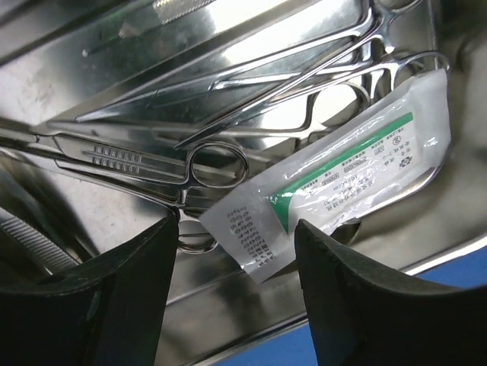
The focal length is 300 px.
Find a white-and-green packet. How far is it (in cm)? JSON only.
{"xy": [333, 182], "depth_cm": 14.6}
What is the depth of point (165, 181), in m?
0.144
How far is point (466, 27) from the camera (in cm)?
12.2
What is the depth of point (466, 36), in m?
0.123
